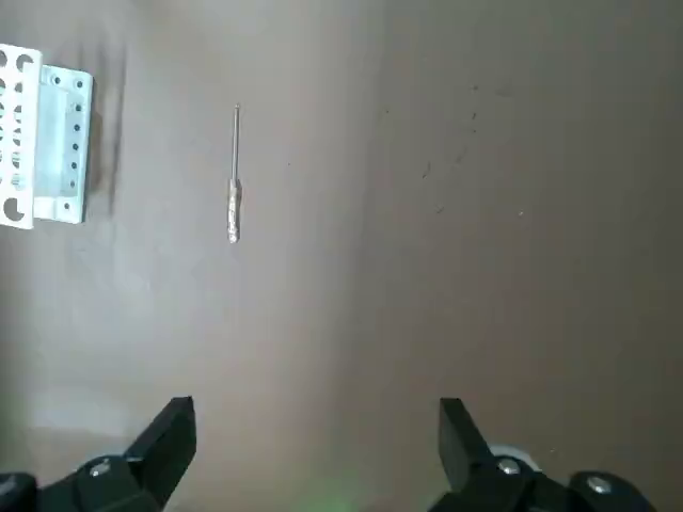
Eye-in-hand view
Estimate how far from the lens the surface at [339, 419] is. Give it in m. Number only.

0.636

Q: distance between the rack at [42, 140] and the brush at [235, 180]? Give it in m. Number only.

0.253

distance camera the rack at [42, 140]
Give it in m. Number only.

0.543

